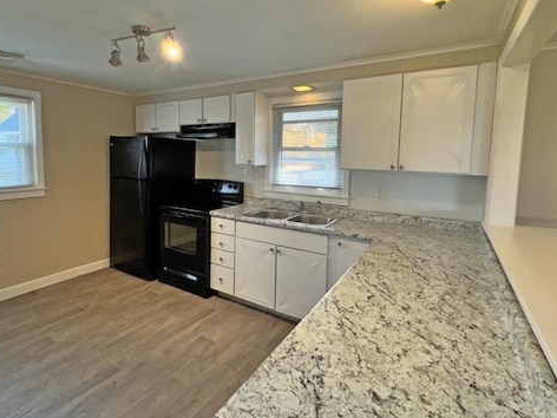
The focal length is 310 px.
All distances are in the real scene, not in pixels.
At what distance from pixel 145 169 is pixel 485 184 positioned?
127 inches

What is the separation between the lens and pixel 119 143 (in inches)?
140

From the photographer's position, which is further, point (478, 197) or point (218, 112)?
point (218, 112)

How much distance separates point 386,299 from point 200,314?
6.77ft

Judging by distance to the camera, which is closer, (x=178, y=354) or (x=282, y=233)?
(x=178, y=354)

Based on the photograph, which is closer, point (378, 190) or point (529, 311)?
point (529, 311)

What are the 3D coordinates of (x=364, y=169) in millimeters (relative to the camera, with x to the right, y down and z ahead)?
(717, -358, 2714)

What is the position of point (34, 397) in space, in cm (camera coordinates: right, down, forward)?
(-152, 116, 189)

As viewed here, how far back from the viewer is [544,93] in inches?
90.7

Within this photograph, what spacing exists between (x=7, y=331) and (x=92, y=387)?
118 centimetres

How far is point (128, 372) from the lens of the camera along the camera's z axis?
84.9 inches

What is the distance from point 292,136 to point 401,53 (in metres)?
1.31

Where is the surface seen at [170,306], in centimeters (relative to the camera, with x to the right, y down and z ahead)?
(-108, 94, 306)

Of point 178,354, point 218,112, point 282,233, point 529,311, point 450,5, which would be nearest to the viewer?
point 529,311

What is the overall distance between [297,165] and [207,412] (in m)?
2.32

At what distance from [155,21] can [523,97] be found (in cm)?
239

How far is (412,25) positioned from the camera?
1.94 metres

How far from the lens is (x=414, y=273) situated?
1688 mm

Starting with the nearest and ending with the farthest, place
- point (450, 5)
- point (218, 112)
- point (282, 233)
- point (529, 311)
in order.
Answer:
point (529, 311) < point (450, 5) < point (282, 233) < point (218, 112)

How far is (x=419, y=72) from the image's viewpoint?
240 centimetres

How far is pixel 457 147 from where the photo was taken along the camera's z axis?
7.81ft

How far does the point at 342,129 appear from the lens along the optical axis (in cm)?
274

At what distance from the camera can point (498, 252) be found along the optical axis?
1794 millimetres
